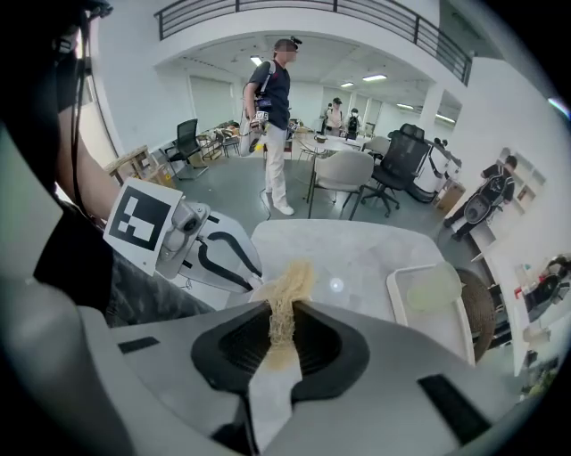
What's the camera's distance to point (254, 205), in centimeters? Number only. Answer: 155.6
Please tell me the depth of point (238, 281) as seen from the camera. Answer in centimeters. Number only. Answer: 17.0
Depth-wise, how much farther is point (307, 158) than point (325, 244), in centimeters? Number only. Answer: 207.9
